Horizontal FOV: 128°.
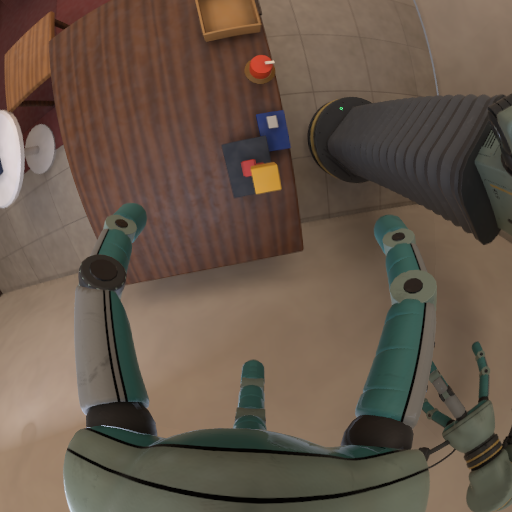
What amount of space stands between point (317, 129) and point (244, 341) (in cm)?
114.8

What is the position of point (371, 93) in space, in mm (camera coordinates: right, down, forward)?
(820, -1153, 1189)

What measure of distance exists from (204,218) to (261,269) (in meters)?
0.518

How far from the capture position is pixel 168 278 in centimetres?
134.6

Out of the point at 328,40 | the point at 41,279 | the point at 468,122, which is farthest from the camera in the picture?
the point at 41,279

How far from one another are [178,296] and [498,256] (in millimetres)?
1894

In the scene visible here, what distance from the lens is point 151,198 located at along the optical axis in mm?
764

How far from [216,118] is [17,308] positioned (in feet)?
8.776

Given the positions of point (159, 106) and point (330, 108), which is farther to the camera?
point (330, 108)

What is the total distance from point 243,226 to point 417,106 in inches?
30.81

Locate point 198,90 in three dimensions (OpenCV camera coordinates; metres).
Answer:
(-0.187, -0.539, 0.592)

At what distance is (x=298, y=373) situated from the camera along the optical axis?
0.661m

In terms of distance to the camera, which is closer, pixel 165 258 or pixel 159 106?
pixel 159 106

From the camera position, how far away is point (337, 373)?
0.625 m

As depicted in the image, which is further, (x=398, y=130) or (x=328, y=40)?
(x=328, y=40)

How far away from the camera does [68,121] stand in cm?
56.8

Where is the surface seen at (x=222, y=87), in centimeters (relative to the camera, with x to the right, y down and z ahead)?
(-10.8, -54.4, 59.4)

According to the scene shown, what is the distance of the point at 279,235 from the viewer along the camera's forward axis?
865 mm

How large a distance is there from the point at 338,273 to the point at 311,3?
183.7 centimetres

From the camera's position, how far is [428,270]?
91.0 centimetres

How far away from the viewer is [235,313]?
38.29 inches

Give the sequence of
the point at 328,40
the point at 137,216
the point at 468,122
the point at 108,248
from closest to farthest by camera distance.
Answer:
the point at 108,248, the point at 137,216, the point at 468,122, the point at 328,40

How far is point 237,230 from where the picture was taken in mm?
847
